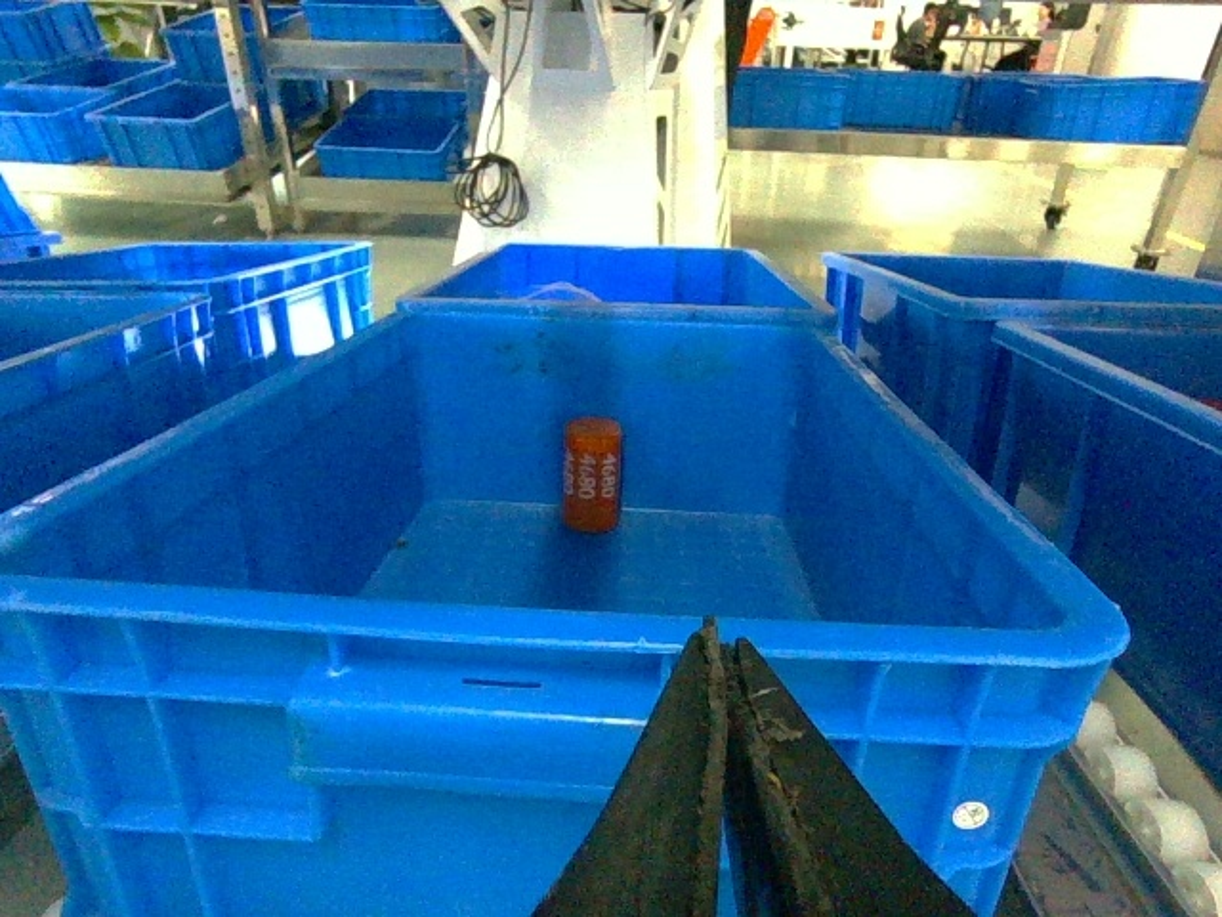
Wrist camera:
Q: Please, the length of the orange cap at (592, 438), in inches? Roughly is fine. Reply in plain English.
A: Tip to tip, the orange cap at (592, 438) measures about 3 inches.
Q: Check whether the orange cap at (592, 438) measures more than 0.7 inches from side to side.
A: Yes
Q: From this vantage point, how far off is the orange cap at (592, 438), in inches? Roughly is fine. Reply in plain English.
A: The range from the camera to the orange cap at (592, 438) is 22 inches.
